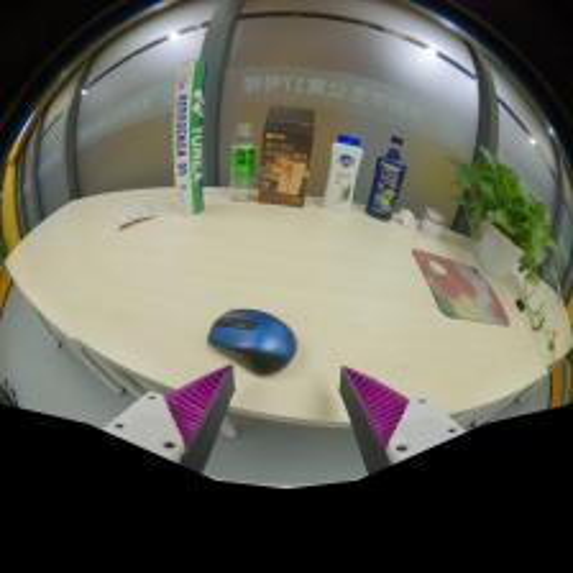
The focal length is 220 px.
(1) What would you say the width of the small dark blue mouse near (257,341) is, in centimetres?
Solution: 5.3 centimetres.
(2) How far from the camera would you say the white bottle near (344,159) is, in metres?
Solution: 0.456 metres.
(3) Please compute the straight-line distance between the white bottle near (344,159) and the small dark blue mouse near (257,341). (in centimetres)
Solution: 46.1 centimetres.
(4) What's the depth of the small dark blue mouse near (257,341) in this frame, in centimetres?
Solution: 20.2 centimetres.
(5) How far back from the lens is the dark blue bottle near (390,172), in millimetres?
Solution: 460 millimetres.
